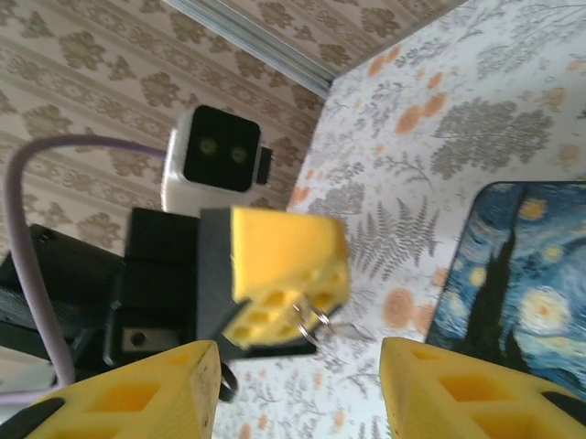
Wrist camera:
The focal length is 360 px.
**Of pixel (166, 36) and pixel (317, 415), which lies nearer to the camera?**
pixel (317, 415)

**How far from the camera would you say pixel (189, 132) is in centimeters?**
17.8

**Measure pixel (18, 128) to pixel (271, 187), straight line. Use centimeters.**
45.1

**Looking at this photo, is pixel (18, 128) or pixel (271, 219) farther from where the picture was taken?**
pixel (18, 128)

